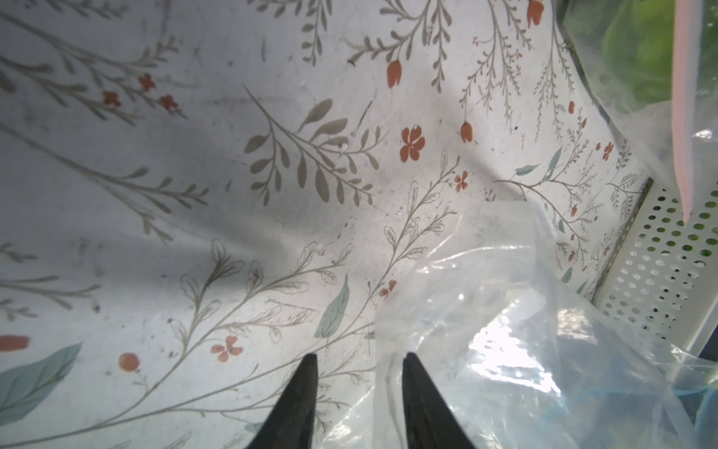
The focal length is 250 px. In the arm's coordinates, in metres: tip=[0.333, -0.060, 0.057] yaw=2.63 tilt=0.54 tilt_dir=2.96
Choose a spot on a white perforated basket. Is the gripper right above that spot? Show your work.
White perforated basket: pixel (656, 292)
Spot straight below the gripper: (320, 308)
Gap right in the image ~ 0.373 m
Gap up in the image ~ -0.077 m (measured parallel to the ground, though from here the point appears above the landing spot)
Image right, in the arm's axes = (cos(yaw), sin(yaw)) = (cos(2.63), sin(2.63)) = (-0.872, 0.490)
Image up, in the arm's axes = (-sin(yaw), cos(yaw)) = (-0.490, -0.872)
Move = gap right * image right + gap up * image up = 0.373 * (-0.872, 0.490) + (-0.077) * (-0.490, -0.872) = (-0.288, 0.250) m
New position = tip + move = (0.333, -0.060) + (-0.288, 0.250) = (0.045, 0.190) m
Length of the move = sqrt((-0.288)**2 + 0.250**2) = 0.381 m
Lined up (within 0.02 m)? 0.381 >= 0.02, so no
